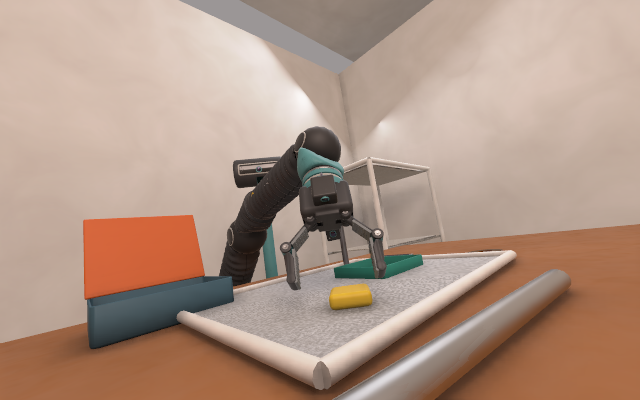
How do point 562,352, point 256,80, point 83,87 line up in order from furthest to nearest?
point 256,80
point 83,87
point 562,352

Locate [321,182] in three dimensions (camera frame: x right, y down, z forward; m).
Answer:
(0.002, -0.023, 0.342)

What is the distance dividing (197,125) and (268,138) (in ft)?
1.736

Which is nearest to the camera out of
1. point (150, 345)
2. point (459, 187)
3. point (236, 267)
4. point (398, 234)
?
point (150, 345)

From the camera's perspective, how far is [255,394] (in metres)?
0.164

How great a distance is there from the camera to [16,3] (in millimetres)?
1230

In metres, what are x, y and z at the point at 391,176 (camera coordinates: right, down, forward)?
(0.522, -0.172, 1.901)

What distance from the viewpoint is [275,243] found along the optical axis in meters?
1.893

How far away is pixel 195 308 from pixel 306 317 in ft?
0.671

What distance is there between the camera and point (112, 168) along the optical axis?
134.4 cm

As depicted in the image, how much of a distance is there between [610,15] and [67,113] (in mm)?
2847

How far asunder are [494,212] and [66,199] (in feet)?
8.028

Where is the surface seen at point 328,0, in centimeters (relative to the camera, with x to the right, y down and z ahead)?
(7.8, -184.0, 240.1)

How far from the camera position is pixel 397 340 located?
0.696 ft

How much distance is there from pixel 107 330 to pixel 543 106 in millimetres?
2200

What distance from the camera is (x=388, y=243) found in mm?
1659

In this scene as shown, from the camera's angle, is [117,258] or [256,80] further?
[256,80]

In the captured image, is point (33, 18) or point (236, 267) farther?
point (33, 18)

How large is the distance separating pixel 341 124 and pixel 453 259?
2364 millimetres

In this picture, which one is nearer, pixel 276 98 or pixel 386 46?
pixel 276 98

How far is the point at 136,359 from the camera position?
25.7cm

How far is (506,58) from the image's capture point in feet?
5.690

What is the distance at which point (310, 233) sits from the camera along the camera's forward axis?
213.0 cm
